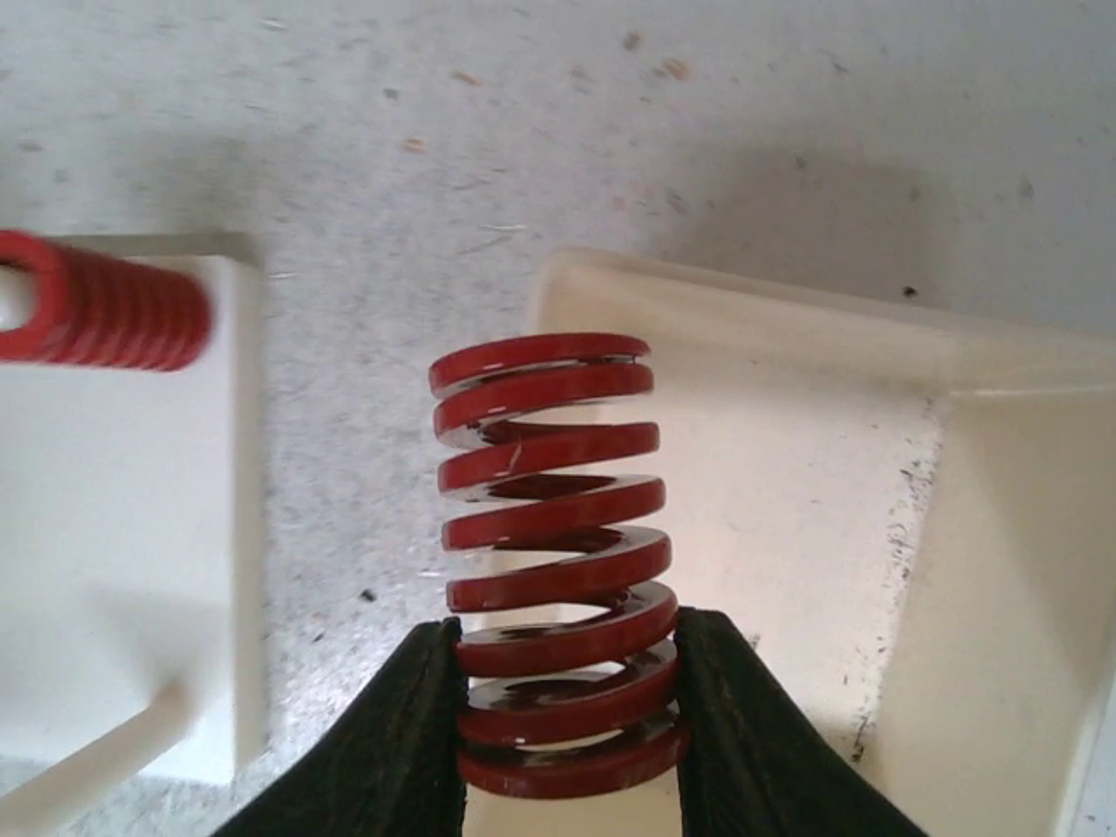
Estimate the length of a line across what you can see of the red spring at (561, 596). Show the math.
Physical span ≈ 6.0 cm
Opposite edges: (543, 335), (576, 796)
Apparent span = sqrt((576 - 543)^2 + (796 - 335)^2) = 462 px
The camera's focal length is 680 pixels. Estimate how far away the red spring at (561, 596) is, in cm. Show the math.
Depth = focal length * physical span / apparent span = 680 * 6.0 / 462 = 8.8 cm
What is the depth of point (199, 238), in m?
0.21
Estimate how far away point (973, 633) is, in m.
0.18
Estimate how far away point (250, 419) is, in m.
0.21
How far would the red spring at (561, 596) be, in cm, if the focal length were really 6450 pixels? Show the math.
Depth = focal length * physical span / apparent span = 6450 * 6.0 / 462 = 83.8 cm
